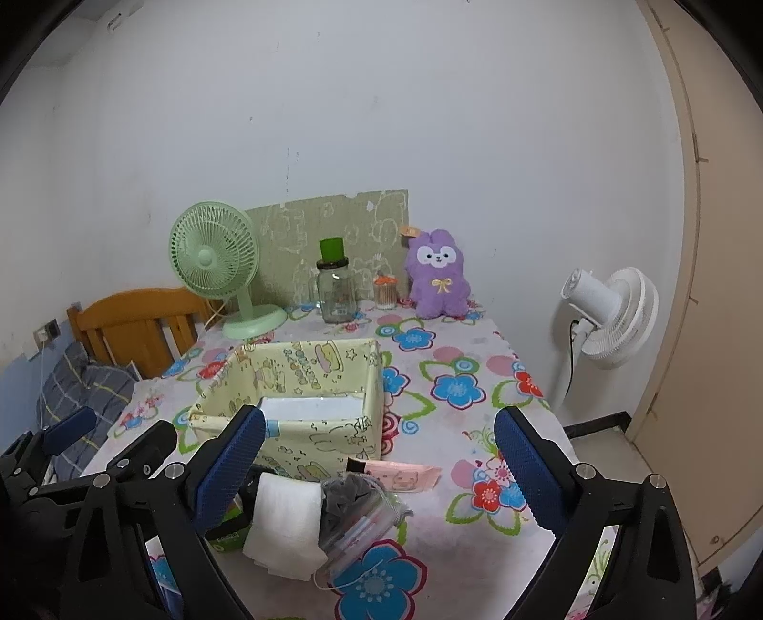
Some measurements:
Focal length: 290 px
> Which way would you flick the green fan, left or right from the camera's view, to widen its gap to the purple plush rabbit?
left
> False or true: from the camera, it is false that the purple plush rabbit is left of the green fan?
true
